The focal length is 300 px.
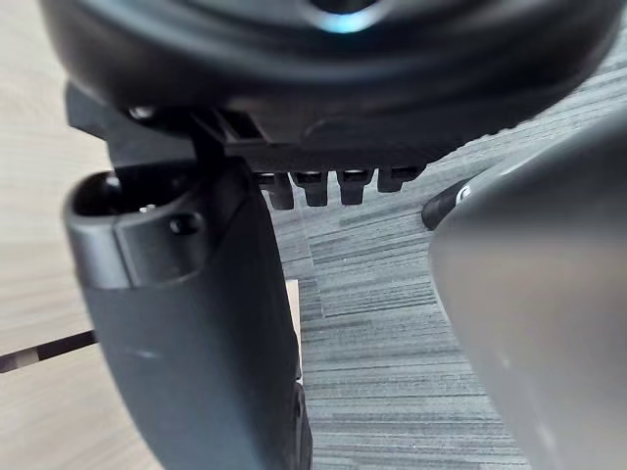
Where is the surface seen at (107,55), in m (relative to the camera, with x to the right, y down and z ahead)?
(-0.030, -0.026, 0.041)

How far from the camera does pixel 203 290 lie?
0.052 metres

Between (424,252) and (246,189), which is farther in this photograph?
(424,252)

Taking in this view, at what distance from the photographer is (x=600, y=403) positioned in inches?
5.38

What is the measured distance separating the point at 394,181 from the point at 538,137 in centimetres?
56.4

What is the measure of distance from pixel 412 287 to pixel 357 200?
492 mm

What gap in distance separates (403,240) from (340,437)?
1.500ft

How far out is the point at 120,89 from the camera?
0.151 ft

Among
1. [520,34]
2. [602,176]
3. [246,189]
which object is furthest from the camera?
[602,176]

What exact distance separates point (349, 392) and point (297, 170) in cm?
66.7

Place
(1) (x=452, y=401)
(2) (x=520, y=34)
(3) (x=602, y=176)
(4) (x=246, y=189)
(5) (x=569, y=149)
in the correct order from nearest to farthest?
(2) (x=520, y=34) → (4) (x=246, y=189) → (3) (x=602, y=176) → (5) (x=569, y=149) → (1) (x=452, y=401)

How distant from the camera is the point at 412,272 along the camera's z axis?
0.589 meters

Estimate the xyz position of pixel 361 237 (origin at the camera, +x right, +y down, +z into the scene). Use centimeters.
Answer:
(8.7, -0.4, 62.1)

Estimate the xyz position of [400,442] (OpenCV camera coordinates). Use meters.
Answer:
(0.164, 0.420, 0.612)

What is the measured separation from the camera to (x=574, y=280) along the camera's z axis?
0.111 metres

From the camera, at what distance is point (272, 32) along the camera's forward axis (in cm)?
3.9

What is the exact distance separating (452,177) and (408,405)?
0.465 metres

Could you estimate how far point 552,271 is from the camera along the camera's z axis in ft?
0.379

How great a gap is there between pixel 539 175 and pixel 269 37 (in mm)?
138

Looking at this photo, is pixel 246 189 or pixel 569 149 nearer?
pixel 246 189

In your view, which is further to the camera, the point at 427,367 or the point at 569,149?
the point at 427,367

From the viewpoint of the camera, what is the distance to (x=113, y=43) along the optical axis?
40 millimetres

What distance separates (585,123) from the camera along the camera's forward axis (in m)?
0.494
